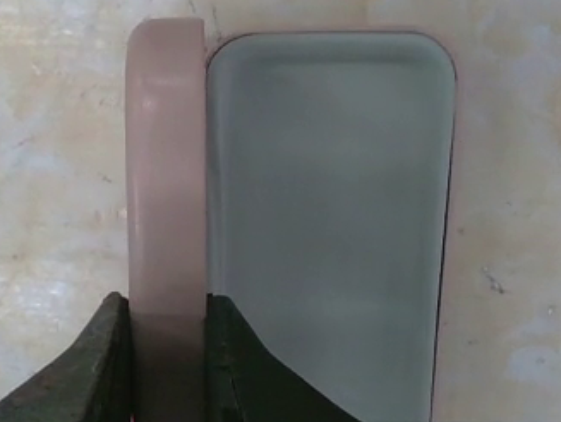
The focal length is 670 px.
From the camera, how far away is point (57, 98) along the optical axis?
193 mm

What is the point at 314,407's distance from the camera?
0.09 m

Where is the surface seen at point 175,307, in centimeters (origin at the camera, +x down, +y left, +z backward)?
(1.8, 1.9, -12.3)

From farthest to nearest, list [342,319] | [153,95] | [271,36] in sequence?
[342,319]
[271,36]
[153,95]

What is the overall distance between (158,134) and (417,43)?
0.11 metres

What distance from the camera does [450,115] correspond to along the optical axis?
20.6 cm

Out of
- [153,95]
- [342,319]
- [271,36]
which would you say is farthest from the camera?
[342,319]

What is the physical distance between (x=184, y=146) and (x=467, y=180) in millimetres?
118

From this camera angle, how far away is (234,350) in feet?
0.35

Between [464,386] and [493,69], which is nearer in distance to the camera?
[493,69]

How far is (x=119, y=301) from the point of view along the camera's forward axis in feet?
0.43

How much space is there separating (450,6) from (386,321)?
0.316 feet

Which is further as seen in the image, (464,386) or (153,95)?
(464,386)

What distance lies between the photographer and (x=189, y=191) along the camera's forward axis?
4.70 inches

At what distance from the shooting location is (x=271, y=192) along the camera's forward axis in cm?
20.5

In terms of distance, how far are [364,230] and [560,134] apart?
0.06m

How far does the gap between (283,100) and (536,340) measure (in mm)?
112

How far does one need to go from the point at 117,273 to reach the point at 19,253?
3.1 centimetres

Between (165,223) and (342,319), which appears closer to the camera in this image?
(165,223)

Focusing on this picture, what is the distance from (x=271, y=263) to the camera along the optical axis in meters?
0.21

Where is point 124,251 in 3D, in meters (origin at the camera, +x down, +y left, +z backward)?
(0.013, 0.049, -0.205)

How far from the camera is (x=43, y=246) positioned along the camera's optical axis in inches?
7.98

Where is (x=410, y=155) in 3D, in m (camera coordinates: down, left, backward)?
(-0.017, -0.038, -0.207)
